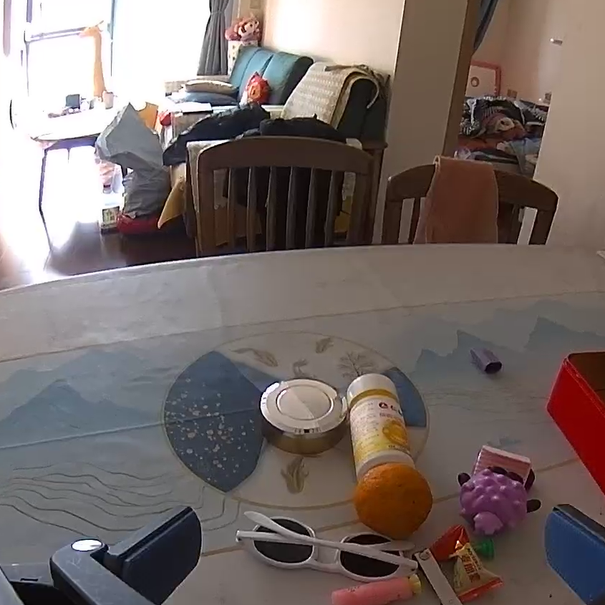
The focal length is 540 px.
Input: Told to pick the object farther right in the photo, which should the robot choose: the purple spiky toy @ [492, 498] or the pink tube @ [357, 598]?
Output: the purple spiky toy
Input: The arm must reach the purple spiky toy @ [492, 498], starting from the pink tube @ [357, 598]; which direction across the image is that, right or left?
Output: right
